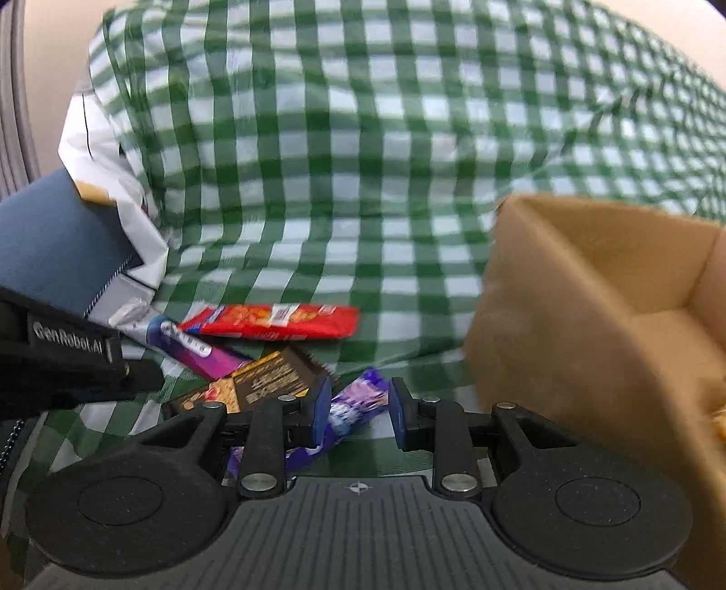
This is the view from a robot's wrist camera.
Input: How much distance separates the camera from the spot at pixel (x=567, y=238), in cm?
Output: 18.7
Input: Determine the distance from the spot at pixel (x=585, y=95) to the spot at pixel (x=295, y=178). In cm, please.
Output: 46.2
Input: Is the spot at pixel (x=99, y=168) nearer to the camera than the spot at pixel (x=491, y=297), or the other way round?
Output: spot at pixel (x=491, y=297)
